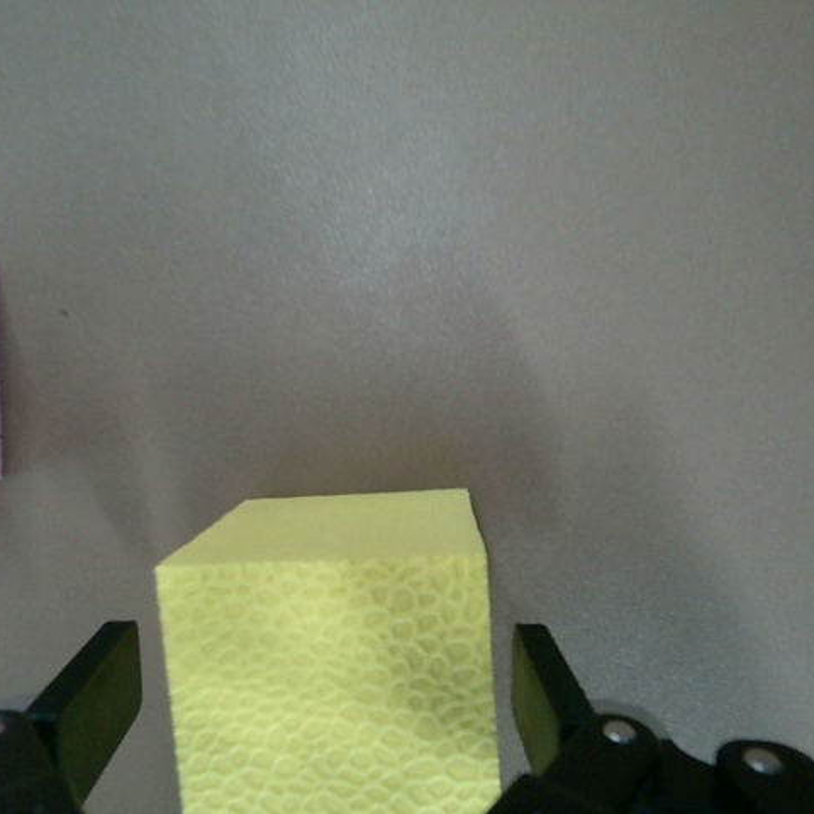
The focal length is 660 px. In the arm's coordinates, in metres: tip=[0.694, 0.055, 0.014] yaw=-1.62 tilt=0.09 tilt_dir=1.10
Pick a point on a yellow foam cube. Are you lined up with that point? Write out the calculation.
Yellow foam cube: pixel (324, 619)
Going straight down, the gripper lands at: (325, 662)
Gap right in the picture ≈ 0.007 m
Gap up in the picture ≈ 0.027 m
Picture right, in the arm's axes = (cos(yaw), sin(yaw)) = (cos(-1.62), sin(-1.62)) = (-0.049, -0.999)
Picture up, in the arm's axes = (-sin(yaw), cos(yaw)) = (0.999, -0.049)
Move = gap right × picture right + gap up × picture up = 0.007 × (-0.049, -0.999) + 0.027 × (0.999, -0.049) = (0.027, -0.008) m
Target = tip + move = (0.694, 0.055) + (0.027, -0.008) = (0.721, 0.047) m
Length of the move = √(0.027² + (-0.008)²) = 0.028 m
Lined up (within 0.02 m)? 0.028 ≥ 0.02, so no
